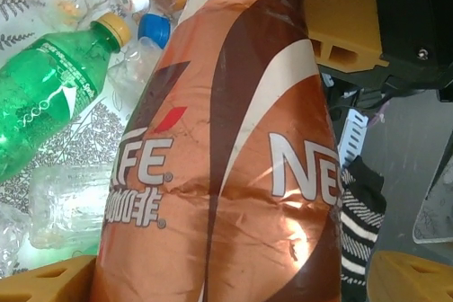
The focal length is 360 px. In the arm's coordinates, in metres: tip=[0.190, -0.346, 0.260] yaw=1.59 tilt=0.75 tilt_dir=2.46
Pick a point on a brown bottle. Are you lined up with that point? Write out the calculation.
Brown bottle: pixel (224, 193)
Spot straight below the gripper: (237, 271)
Offset right in the image ≈ -0.017 m
Offset up in the image ≈ 0.022 m
Image right, in the arm's axes = (cos(yaw), sin(yaw)) = (cos(1.59), sin(1.59)) = (-0.019, 1.000)
Image up, in the arm's axes = (-sin(yaw), cos(yaw)) = (-1.000, -0.019)
Move = offset right · image right + offset up · image up = -0.017 · (-0.019, 1.000) + 0.022 · (-1.000, -0.019) = (-0.022, -0.017) m
Target = tip + move = (0.190, -0.346) + (-0.022, -0.017) = (0.168, -0.363) m
Distance to move = √((-0.022)² + (-0.017)²) = 0.028 m
Lined up (within 0.02 m)? 0.028 ≥ 0.02, so no
